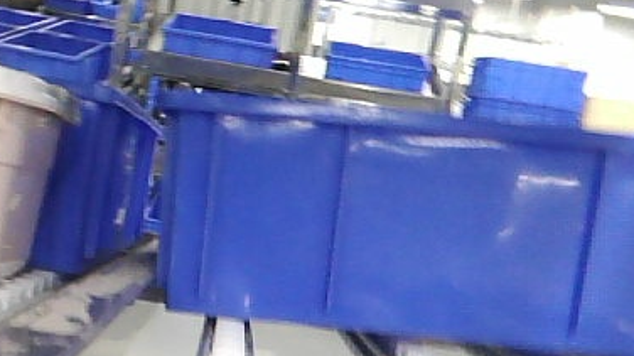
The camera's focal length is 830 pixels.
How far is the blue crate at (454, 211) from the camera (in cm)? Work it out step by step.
True span ≈ 16.1 cm
Edges: (444, 338), (462, 121)
Span in pixels = √((462 - 444)² + (338 - 121)²) = 218 px
Depth = focal length × true span / span in pixels = 830 × 16.1 / 218 = 61.3 cm
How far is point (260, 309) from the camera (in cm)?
63.7
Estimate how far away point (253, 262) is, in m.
0.629
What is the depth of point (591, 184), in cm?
60.1
